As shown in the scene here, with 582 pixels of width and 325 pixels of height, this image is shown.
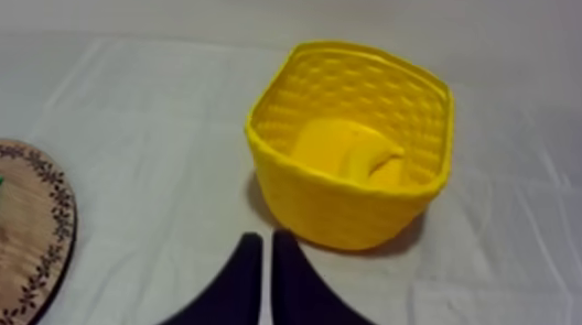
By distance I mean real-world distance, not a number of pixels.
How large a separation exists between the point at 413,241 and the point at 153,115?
1.098 feet

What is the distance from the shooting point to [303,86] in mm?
477

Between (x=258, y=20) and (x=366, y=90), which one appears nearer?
(x=366, y=90)

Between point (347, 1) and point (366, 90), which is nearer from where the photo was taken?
point (366, 90)

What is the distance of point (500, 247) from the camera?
40.4 cm

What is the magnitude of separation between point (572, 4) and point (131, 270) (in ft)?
2.19

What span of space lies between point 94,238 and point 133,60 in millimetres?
316

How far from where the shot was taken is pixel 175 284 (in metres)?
0.35

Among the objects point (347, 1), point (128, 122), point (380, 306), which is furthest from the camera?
point (347, 1)

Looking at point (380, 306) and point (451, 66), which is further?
point (451, 66)

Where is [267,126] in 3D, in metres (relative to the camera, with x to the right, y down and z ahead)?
(-0.022, -0.034, 0.402)

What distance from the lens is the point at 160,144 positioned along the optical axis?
47.0cm

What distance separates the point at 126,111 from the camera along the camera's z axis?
1.657ft

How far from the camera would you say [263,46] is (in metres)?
0.63

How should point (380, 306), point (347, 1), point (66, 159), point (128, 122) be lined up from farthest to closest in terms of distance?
point (347, 1) > point (128, 122) > point (66, 159) > point (380, 306)

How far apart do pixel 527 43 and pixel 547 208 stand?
0.27m

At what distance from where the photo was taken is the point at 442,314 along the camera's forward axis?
34.8cm

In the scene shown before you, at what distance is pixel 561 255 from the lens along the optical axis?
400 millimetres

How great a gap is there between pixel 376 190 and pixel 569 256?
0.919ft

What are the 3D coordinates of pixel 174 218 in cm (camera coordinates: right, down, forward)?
(-11.1, 5.4, 39.9)

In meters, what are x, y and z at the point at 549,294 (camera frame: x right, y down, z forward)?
(0.265, 0.134, 0.365)

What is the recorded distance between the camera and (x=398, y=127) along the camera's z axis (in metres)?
0.49

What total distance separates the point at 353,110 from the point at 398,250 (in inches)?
7.38
